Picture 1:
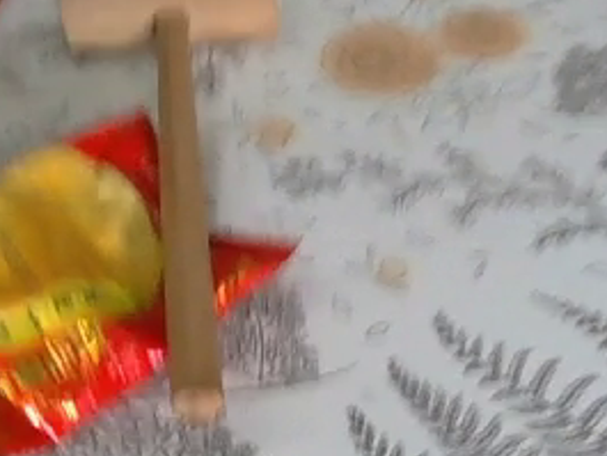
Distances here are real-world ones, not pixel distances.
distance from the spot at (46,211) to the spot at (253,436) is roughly 8 centimetres
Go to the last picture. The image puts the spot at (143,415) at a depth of 22 centimetres.
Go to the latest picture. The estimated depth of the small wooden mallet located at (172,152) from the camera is 25 centimetres.
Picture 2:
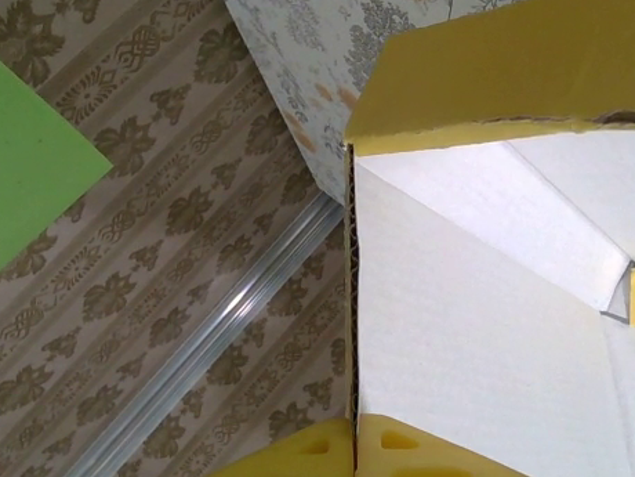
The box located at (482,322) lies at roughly 15 centimetres from the camera.
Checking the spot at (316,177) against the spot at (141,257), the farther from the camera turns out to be the spot at (316,177).
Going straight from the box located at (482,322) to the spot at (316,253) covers 70 centimetres.
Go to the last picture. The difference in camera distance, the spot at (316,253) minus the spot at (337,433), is 77 centimetres.
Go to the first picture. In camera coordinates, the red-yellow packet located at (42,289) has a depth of 22 centimetres.
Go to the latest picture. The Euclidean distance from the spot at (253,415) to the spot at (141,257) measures 29 centimetres.
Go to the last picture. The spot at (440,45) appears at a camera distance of 10 centimetres.
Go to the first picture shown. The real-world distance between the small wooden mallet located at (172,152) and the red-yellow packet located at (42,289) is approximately 5 centimetres.
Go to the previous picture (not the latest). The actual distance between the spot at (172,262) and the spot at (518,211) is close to 11 centimetres.
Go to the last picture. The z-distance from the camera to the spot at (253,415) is 78 centimetres.
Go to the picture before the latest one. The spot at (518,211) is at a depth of 27 centimetres.
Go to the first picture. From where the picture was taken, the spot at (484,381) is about 23 centimetres away.
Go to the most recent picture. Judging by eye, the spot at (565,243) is 20 centimetres from the camera.
